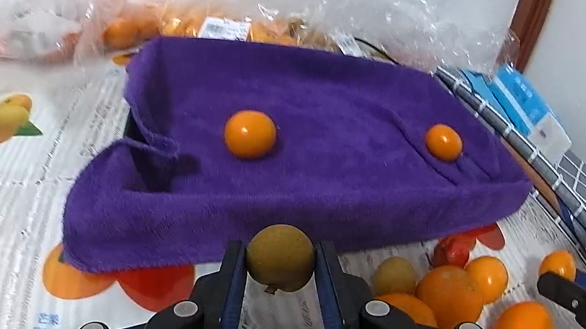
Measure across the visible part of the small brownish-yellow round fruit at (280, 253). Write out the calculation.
Physical size ≈ 2.5 cm
Opposite edges: (280, 224), (280, 290)
Size in the image = 290 − 224 = 66 px
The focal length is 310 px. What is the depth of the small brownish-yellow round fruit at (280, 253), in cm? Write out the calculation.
Depth = focal length × physical size / size in the image = 310 × 2.5 / 66 = 11.7 cm
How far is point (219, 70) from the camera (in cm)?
27.7
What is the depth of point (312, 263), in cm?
11.3
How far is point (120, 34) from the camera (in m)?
0.299
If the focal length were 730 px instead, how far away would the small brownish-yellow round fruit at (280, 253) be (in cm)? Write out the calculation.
Depth = focal length × physical size / size in the image = 730 × 2.5 / 66 = 27.7 cm
